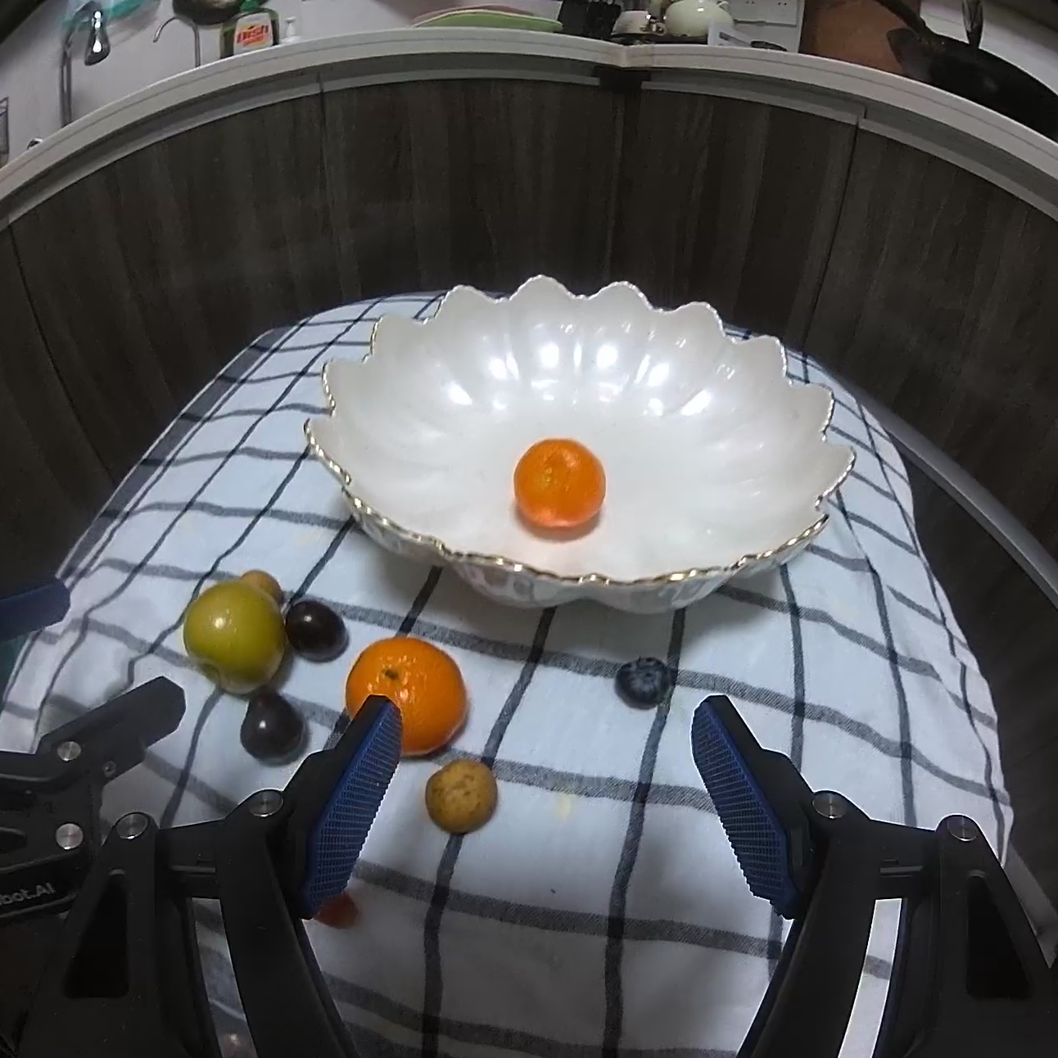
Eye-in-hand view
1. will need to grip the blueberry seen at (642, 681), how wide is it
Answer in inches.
~0.9 inches
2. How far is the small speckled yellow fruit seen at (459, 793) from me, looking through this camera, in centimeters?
~15.5 centimeters
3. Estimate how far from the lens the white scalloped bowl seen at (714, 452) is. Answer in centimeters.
~29.8 centimeters
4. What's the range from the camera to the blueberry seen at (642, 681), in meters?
~0.195 meters
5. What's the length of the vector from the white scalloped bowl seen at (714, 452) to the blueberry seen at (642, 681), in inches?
~6.7 inches
